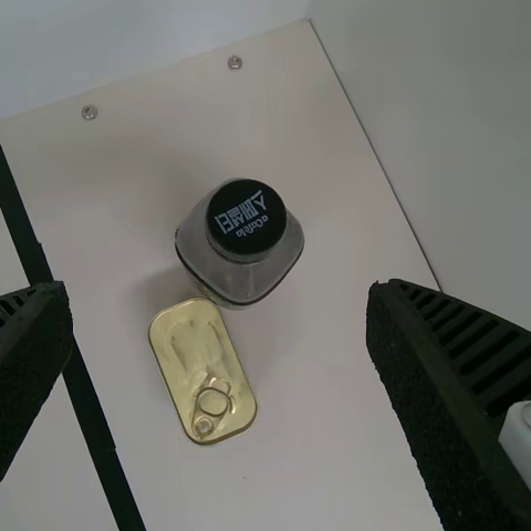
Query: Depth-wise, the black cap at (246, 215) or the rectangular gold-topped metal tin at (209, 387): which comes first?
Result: the black cap
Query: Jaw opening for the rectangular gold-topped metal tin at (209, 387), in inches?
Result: roughly 2.1in
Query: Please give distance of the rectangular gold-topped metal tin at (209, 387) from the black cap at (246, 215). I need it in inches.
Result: roughly 5.9in
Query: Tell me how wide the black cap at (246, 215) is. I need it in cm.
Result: roughly 3.8cm
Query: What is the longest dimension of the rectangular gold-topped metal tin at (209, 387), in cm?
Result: roughly 9.8cm
